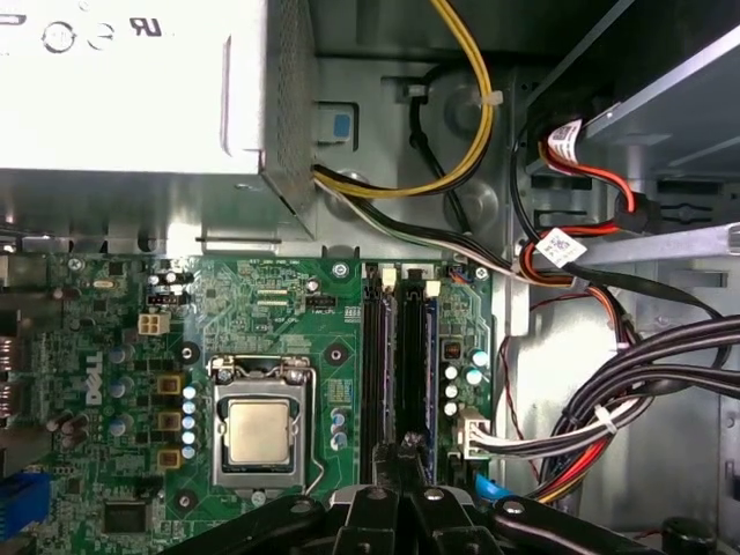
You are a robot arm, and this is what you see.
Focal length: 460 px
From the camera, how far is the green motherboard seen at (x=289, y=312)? ~23.4cm
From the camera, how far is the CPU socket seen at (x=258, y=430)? ~22.7cm
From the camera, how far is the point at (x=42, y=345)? ~22.8cm
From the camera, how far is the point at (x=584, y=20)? ~19.7cm
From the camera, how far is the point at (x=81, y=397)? ~22.9cm
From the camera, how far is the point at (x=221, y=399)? ~22.7cm
